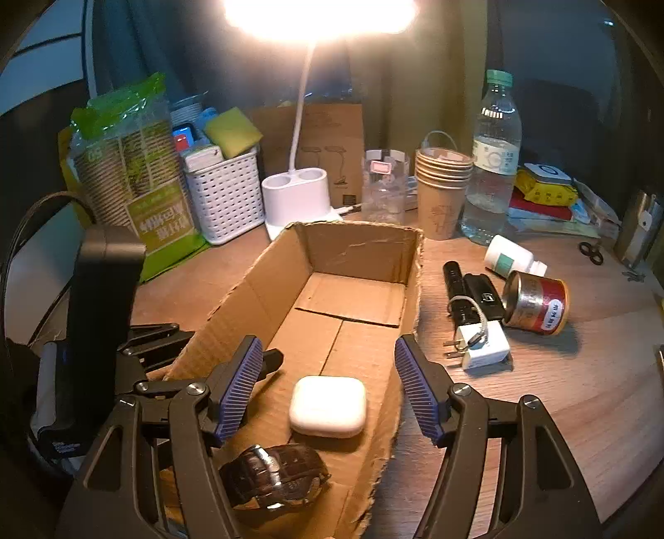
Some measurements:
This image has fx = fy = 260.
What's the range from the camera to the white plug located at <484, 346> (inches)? 6.8 in.
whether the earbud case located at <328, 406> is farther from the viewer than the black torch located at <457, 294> No.
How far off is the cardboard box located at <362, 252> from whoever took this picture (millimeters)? 249 mm.
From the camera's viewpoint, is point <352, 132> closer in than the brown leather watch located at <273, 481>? No.
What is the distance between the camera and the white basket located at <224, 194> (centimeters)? 31.0 cm.
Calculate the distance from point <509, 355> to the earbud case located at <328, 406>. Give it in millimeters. 169 mm.
